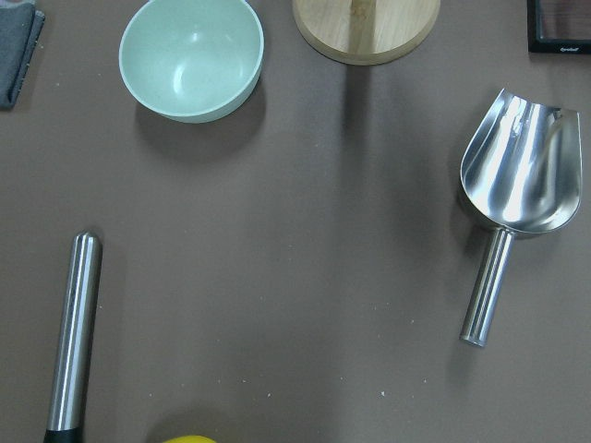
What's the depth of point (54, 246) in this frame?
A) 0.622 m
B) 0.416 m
B) 0.416 m
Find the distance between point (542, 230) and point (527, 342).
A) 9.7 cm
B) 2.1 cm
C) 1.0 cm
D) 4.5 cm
A) 9.7 cm
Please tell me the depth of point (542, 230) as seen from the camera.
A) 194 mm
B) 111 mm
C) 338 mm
C) 338 mm
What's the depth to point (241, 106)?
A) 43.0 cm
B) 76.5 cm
A) 43.0 cm
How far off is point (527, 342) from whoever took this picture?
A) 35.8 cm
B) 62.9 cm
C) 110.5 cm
A) 35.8 cm
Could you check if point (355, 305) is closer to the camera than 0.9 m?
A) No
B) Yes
B) Yes
